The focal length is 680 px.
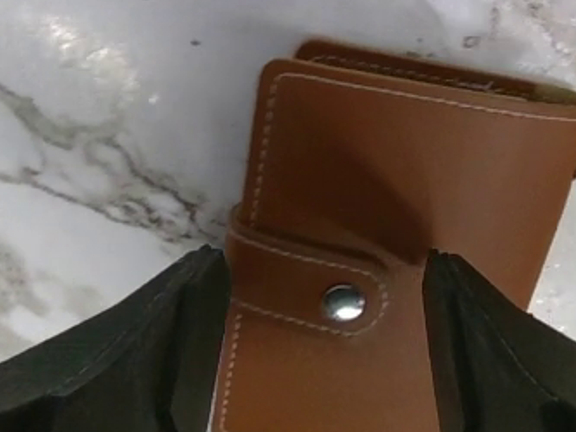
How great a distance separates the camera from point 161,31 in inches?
6.00

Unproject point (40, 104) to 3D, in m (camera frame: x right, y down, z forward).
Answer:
(-0.056, -0.026, 0.160)

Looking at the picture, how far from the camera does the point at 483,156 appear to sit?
145 millimetres

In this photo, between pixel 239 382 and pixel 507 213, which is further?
pixel 239 382

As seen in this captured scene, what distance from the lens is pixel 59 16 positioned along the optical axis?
15.1 centimetres

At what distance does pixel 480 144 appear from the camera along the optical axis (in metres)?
0.144

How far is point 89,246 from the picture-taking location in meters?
0.177

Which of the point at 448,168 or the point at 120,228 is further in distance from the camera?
the point at 120,228

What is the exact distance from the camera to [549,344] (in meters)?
0.090

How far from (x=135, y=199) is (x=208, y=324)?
0.154ft

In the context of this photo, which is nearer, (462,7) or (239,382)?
(462,7)

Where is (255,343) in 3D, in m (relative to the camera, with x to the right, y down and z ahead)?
(-0.008, 0.031, 0.167)

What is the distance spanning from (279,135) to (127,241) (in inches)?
2.17

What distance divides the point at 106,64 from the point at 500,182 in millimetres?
93

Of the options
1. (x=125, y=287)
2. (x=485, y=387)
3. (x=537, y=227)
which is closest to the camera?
(x=485, y=387)

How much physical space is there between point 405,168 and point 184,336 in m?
0.060

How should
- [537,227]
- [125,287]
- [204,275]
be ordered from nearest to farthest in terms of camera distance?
[204,275] → [537,227] → [125,287]

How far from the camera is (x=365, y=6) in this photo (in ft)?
0.490

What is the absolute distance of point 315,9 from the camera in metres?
0.150

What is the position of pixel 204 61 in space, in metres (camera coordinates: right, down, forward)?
(-0.019, -0.035, 0.155)

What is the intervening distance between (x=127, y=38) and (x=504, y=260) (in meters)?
0.101

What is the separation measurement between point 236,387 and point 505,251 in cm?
7.5

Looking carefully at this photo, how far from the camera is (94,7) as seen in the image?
5.91 inches
